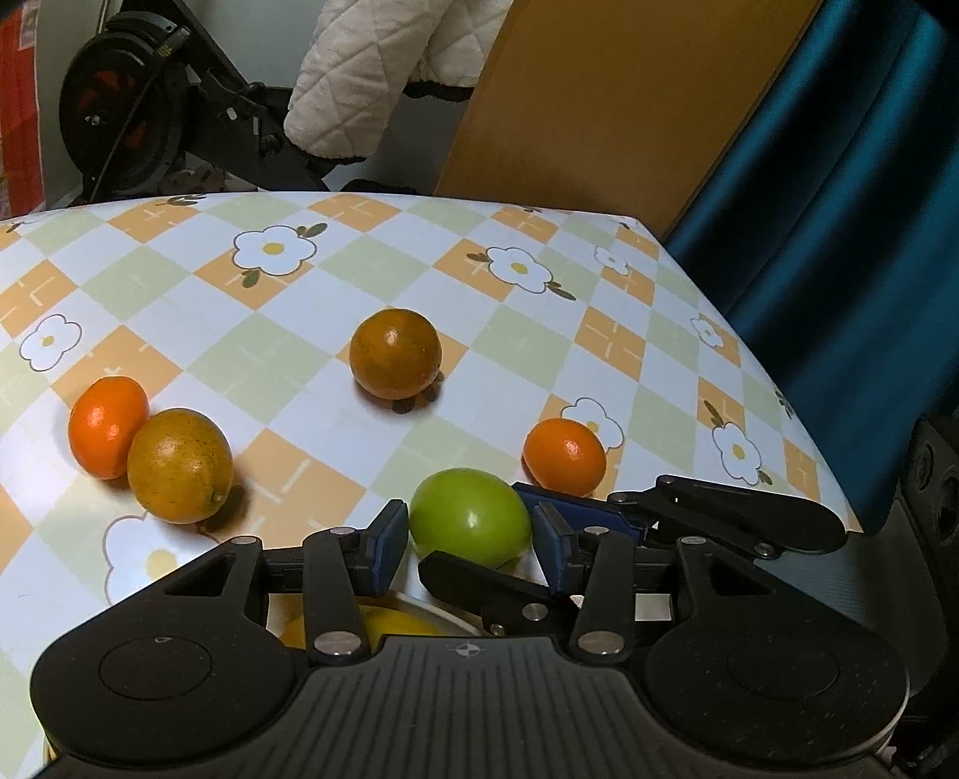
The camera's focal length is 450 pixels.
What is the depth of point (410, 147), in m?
0.963
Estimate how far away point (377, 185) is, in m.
1.071
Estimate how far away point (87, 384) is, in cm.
16.2
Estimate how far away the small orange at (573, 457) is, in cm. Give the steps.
True span ≈ 4.2 cm
Endpoints: (523, 445), (606, 466)
Apparent span = √((606 - 523)² + (466 - 445)²) = 86 px
Depth = focal length · true span / apparent span = 450 · 4.2 / 86 = 22.0 cm
